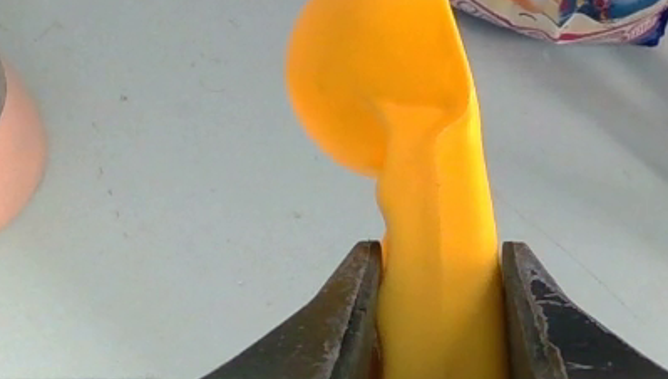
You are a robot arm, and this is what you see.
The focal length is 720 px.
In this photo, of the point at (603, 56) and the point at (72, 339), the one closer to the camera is the point at (72, 339).
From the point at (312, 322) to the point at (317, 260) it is 36.1 cm.
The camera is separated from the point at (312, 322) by 10.1 cm.
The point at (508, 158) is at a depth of 54.1 cm.
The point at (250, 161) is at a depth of 48.8 cm.
